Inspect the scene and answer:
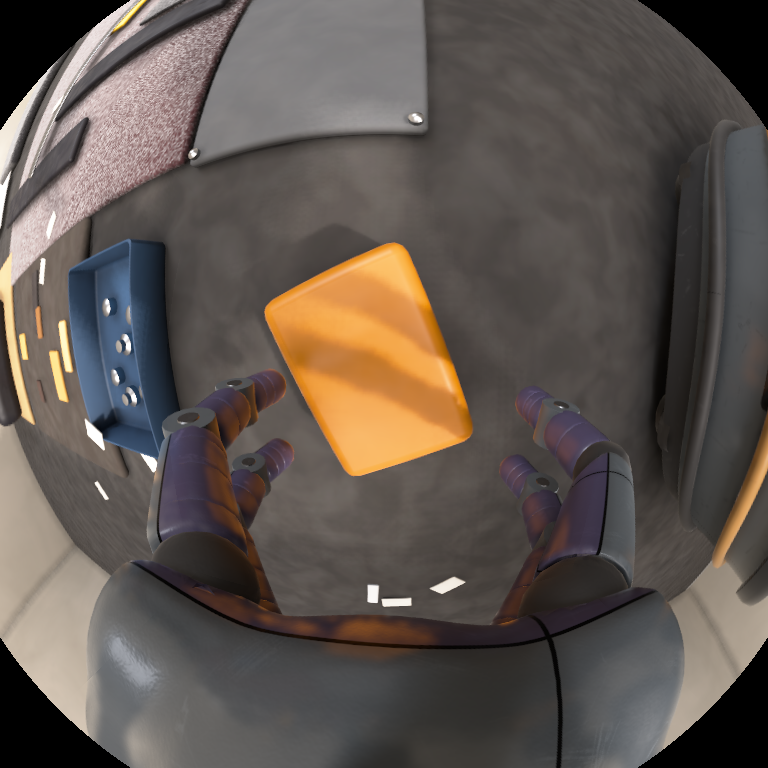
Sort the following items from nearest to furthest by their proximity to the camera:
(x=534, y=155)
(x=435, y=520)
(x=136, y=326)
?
1. (x=534, y=155)
2. (x=136, y=326)
3. (x=435, y=520)

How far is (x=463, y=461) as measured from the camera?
247mm

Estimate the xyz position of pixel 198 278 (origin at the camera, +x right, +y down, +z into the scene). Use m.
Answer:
(-0.172, -0.098, 0.205)

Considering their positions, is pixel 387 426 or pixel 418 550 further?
pixel 418 550

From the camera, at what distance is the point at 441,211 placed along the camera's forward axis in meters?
0.180

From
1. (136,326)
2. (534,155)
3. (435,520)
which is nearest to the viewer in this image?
(534,155)

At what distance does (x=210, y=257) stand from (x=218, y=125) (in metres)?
0.137

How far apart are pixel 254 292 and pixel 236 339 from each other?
46 mm

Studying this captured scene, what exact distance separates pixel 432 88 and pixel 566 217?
0.164 m

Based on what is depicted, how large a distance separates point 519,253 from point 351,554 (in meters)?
0.369

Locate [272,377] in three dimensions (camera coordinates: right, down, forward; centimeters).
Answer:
(-5.8, -0.3, 13.8)

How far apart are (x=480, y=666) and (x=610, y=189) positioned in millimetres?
325

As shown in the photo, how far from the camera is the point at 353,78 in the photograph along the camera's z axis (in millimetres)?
128

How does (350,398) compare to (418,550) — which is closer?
(350,398)

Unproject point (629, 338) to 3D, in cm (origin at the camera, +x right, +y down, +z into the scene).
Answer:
(24.4, -4.5, 19.7)

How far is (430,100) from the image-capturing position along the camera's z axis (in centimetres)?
14.4

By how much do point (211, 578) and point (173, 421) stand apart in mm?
66

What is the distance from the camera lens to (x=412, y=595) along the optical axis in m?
0.331

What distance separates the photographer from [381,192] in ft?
0.584

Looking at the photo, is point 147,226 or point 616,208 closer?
point 616,208

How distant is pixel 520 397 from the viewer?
135mm

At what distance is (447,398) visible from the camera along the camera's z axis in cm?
17.0

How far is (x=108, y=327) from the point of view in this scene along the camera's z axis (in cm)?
22.1
